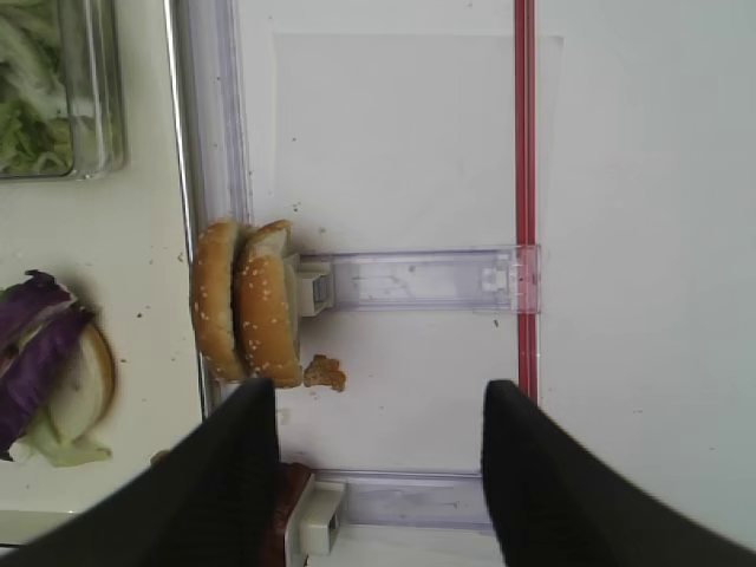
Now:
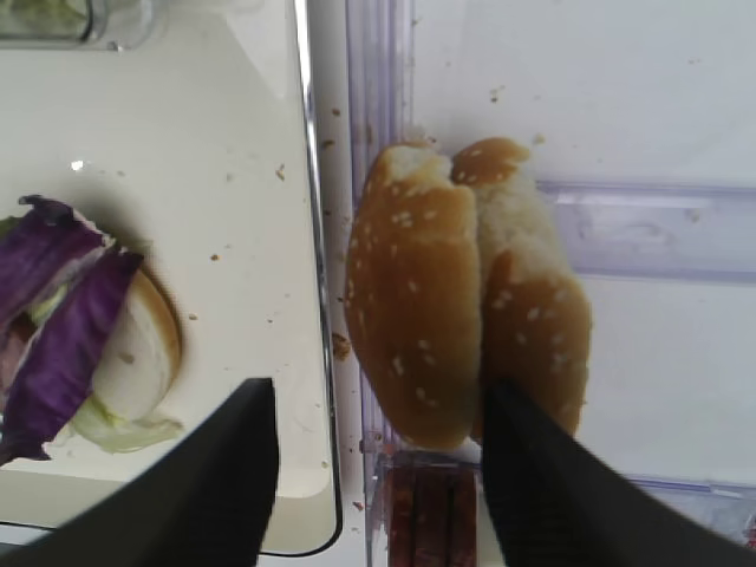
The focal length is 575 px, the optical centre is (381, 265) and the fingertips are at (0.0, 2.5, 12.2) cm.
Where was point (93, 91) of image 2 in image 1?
[77, 214]
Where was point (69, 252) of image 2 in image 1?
[48, 302]
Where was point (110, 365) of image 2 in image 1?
[63, 391]
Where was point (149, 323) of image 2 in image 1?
[93, 357]
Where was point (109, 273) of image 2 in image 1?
[71, 319]
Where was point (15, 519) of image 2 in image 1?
out of view
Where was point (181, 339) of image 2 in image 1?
[114, 377]
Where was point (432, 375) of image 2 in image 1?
[206, 302]
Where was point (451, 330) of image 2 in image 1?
[214, 278]
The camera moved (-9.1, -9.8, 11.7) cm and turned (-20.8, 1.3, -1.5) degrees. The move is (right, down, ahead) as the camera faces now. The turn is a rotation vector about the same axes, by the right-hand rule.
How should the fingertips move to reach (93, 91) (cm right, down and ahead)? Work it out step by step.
In image 1: (77, 214)
Lens distortion: small
With the camera's turn undone = (77, 214) rotated by (20.8, -1.3, 1.5) degrees = (30, -26)
Shift in y = -26 - 91 = -117 px
Pixels from centre = -26 - 265 = -291 px
Depth = (focal length × move down - pixels from centre × move ahead) / shift = (575 × (-9.8) - (-291) × 11.7) / (-117) = (-5635 - (-3404.7)) / (-117) = -2230.3 / (-117) = 19.1 cm
Right of the camera ≈ -9.4 cm
Down from the camera ≈ -5.7 cm
From the fingertips = (right, down, depth) - fingertips = (-9.4, -5.7, 19.1) - (0.0, 2.5, 12.2) = (-9.4, -8.2, 6.9) cm
If I closed now, would that point be between the fingertips? no
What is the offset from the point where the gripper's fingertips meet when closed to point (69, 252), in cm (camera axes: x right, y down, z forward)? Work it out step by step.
In image 1: (48, 302)
Lens distortion: small
With the camera's turn undone = (48, 302) rotated by (20.8, -1.3, 1.5) degrees = (16, 77)
Shift in y = 77 - 252 = -175 px
Pixels from centre = 77 - 265 = -188 px
Depth = (focal length × move down - pixels from centre × move ahead) / shift = (575 × (-9.8) - (-188) × 11.7) / (-175) = (-5635 - (-2199.6)) / (-175) = -3435.4 / (-175) = 19.6 cm
Right of the camera = (x - centre x) × depth / focal length = (69 - 381) × 19.6 / 575 = -10.6 cm
Down from the camera = (y - centre y) × depth / focal length = (252 - 265) × 19.6 / 575 = -0.4 cm
From the fingertips = (right, down, depth) - fingertips = (-10.6, -0.4, 19.6) - (0.0, 2.5, 12.2) = (-10.6, -2.9, 7.4) cm
If I closed now, would that point be between the fingertips? no
